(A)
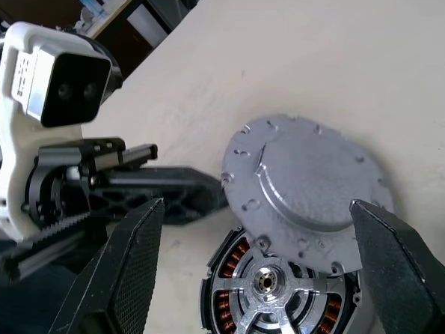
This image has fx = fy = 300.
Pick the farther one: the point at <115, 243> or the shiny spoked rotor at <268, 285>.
shiny spoked rotor at <268, 285>
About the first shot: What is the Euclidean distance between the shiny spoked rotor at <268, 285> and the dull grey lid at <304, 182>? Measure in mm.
56
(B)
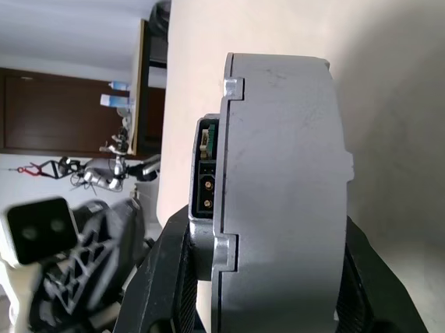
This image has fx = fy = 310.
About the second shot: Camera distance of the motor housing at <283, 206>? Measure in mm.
64
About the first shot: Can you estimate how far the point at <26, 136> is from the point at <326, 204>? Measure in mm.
147
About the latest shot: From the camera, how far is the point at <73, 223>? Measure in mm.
205
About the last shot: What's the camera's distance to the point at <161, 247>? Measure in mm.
74
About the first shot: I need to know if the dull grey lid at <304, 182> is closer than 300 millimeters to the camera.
yes
